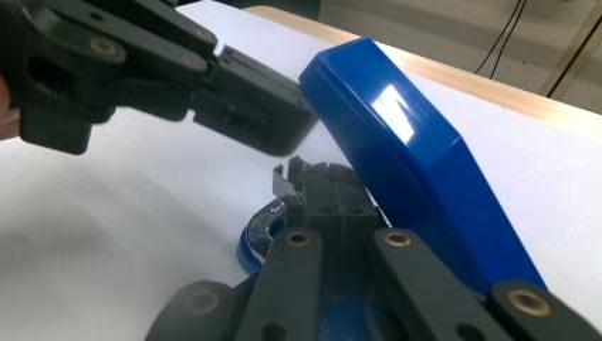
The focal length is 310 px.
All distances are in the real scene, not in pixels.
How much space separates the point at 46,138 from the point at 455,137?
4.53 inches

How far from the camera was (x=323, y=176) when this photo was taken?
8.5cm

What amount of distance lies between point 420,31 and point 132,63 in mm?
1396

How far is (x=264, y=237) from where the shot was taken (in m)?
0.13

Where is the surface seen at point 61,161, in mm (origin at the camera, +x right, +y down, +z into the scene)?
(-142, -5, 182)

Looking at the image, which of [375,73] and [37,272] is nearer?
[375,73]

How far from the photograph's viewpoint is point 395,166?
7.1cm

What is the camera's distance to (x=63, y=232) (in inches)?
5.78

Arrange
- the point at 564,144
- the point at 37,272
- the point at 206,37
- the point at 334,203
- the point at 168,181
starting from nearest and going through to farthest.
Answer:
1. the point at 334,203
2. the point at 206,37
3. the point at 37,272
4. the point at 168,181
5. the point at 564,144

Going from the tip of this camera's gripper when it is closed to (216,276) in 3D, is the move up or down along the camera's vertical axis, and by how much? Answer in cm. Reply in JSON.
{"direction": "down", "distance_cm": 4.0}

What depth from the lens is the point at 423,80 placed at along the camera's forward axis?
0.915ft

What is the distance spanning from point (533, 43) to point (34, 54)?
1.39 m

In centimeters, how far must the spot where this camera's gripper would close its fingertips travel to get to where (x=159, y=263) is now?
8.3

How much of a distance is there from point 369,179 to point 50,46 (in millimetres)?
74

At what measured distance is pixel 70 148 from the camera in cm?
9.6

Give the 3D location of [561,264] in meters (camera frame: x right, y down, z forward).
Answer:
(0.123, 0.045, 0.145)

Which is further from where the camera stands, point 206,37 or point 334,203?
point 206,37

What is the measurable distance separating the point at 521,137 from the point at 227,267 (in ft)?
0.72

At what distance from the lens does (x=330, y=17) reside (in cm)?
146.6

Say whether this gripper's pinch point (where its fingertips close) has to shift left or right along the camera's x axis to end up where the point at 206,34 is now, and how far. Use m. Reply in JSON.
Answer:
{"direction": "left", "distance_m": 0.039}

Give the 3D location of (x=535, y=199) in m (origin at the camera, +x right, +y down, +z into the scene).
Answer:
(0.135, 0.017, 0.175)

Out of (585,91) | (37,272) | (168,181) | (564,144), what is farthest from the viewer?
(585,91)

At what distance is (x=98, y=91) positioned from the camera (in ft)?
0.23

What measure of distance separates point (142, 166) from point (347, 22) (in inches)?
57.15

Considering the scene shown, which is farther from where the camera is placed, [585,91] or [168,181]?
[585,91]

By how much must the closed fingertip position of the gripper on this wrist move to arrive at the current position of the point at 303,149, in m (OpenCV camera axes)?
(-0.007, -0.019, 0.088)

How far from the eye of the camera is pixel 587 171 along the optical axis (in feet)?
0.64
